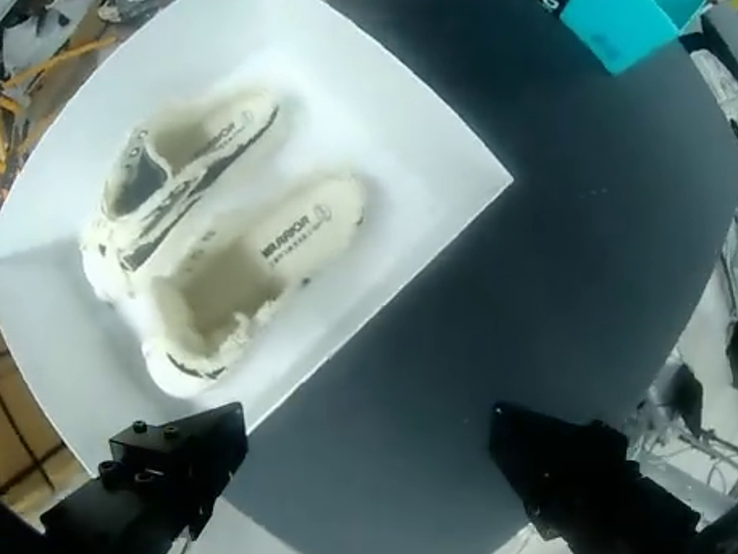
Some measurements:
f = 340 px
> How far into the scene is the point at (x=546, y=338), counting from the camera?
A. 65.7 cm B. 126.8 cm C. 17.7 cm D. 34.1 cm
D.
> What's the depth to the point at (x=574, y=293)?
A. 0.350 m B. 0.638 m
A.
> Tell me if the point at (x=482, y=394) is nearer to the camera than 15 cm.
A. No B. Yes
A.
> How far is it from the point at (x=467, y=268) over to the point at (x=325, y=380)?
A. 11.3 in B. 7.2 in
B.
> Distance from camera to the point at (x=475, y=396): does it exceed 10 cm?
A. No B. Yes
B.
